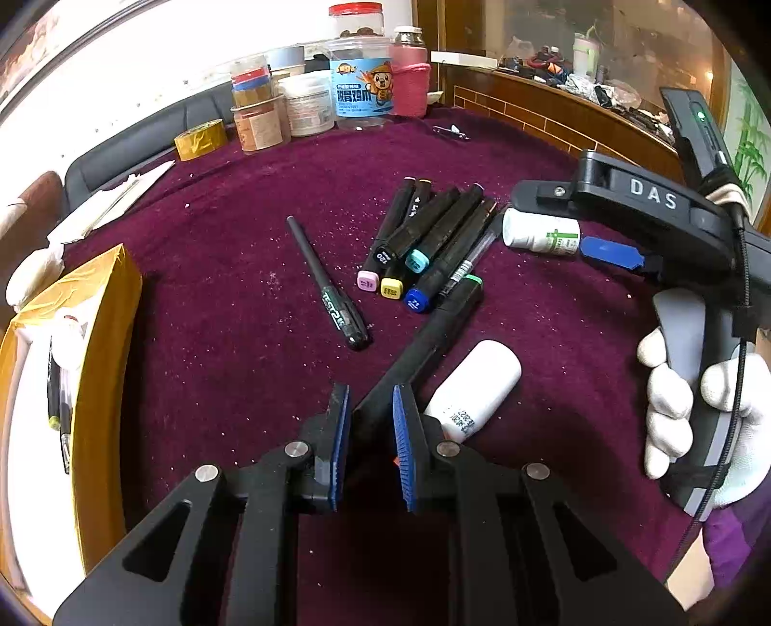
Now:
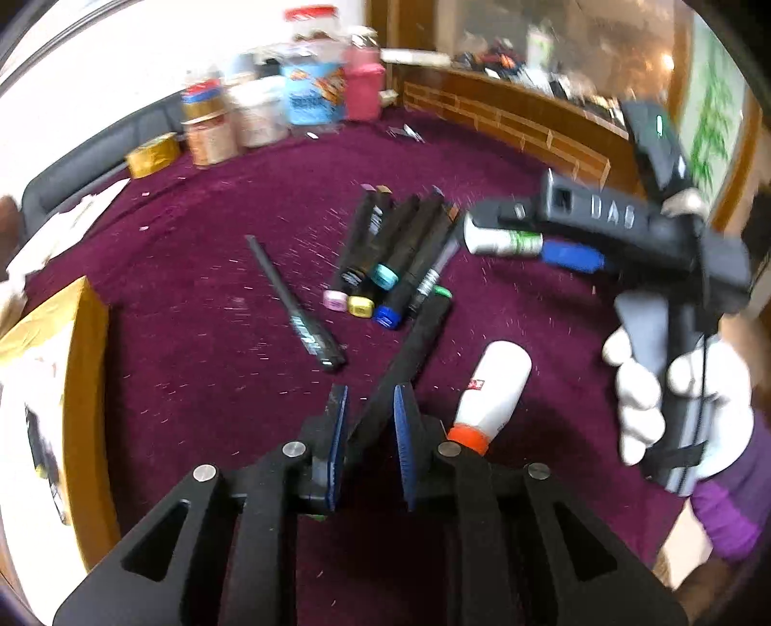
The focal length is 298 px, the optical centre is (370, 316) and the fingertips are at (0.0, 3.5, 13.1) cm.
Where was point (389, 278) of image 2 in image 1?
[422, 262]
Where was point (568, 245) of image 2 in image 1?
[606, 240]
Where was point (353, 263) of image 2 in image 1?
[386, 245]
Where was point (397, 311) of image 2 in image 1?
[426, 295]
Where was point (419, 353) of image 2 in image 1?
[443, 342]
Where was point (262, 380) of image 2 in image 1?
[287, 353]
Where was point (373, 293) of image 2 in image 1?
[404, 276]
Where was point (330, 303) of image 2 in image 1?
[361, 283]
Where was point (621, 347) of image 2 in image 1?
[656, 349]
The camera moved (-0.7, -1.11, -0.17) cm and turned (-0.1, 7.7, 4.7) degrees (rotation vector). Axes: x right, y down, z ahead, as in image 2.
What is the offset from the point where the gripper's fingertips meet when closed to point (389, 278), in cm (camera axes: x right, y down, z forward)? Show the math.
In image 1: (422, 262)
Lens distortion: small
Corrected for the turn = (422, 262) rotated by (0.1, -7.7, -4.7) degrees = (377, 260)
Parallax in y = 260 - 278 = -18 px
Pixels from centre = 260 - 316 = -56 px
Depth = (focal length × move down - pixels from centre × move ahead) / parallax = (298 × (-1.11) - (-56) × (-0.17)) / (-18) = (-330.78 - 9.52) / (-18) = -340.3 / (-18) = 18.9 cm
Right of the camera = (x - centre x) × depth / focal length = (389 - 370) × 18.9 / 298 = 1.2 cm
Down from the camera = (y - centre y) × depth / focal length = (278 - 316) × 18.9 / 298 = -2.4 cm
From the fingertips = (right, down, depth) - fingertips = (1.2, -2.4, 18.9) - (0.0, 3.5, 13.1) = (1.2, -5.9, 5.8) cm
Would the fingertips close on that exact spot? no
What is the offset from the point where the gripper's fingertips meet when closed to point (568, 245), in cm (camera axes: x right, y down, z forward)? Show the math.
In image 1: (606, 240)
Lens distortion: too large to triangulate
Estimated depth ≈ 20.1 cm
Right of the camera ≈ 16.3 cm
Down from the camera ≈ -5.9 cm
From the fingertips = (right, down, depth) - fingertips = (16.3, -5.9, 20.1) - (0.0, 3.5, 13.1) = (16.3, -9.4, 7.0) cm
Would the fingertips close on that exact spot? no
